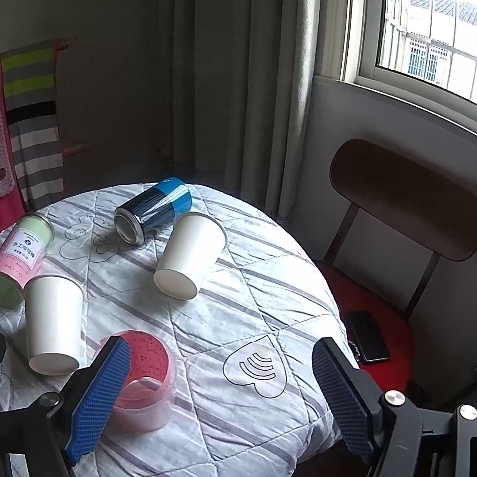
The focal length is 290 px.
> If the heart drawing at pixel x=257, y=365 had been mistakenly moved to exactly where the blue metal can at pixel x=150, y=211 is, which way would it need to go back in the image, right or left?
right
> Scanning this photo from top to bottom, which do you reach first, the heart drawing at pixel x=257, y=365 or the white paper cup at pixel x=197, y=238?
the white paper cup
> If you trim the photo inward from its right edge, which gets cut off first, the blue metal can at pixel x=150, y=211 or the heart drawing at pixel x=257, y=365?
the heart drawing
